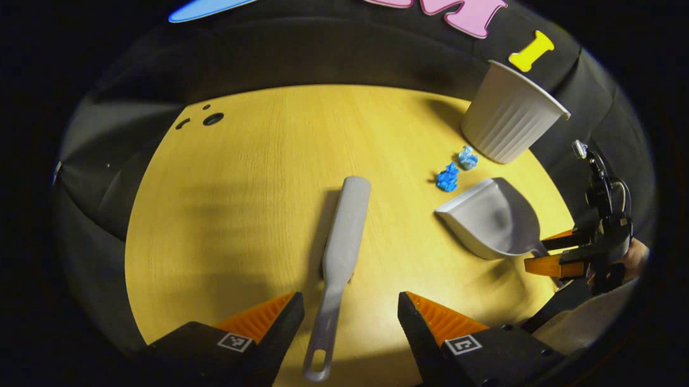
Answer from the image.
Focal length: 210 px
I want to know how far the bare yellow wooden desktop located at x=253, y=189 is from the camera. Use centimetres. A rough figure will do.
That's 27 centimetres.
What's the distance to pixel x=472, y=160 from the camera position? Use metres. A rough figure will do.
Close to 0.35 metres.
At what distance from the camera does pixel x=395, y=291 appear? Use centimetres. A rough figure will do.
Its depth is about 21 centimetres.
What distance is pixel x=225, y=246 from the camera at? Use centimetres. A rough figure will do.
Depth: 22 centimetres.
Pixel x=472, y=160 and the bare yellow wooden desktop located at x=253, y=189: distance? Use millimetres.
About 405 millimetres, straight-line.
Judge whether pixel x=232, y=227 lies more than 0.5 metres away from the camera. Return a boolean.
False
